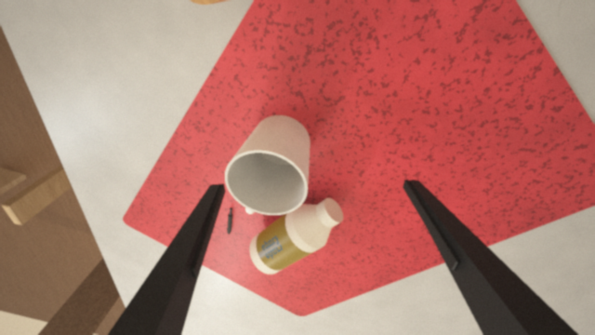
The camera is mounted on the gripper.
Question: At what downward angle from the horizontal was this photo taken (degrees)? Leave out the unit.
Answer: 53

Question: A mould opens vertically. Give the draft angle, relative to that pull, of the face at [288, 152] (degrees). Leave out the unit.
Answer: 3

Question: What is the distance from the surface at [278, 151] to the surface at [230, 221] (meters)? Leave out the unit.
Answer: 0.197

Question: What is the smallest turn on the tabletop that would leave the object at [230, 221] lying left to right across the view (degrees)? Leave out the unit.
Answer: 78

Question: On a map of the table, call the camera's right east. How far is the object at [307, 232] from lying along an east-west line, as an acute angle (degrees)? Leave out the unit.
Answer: 49

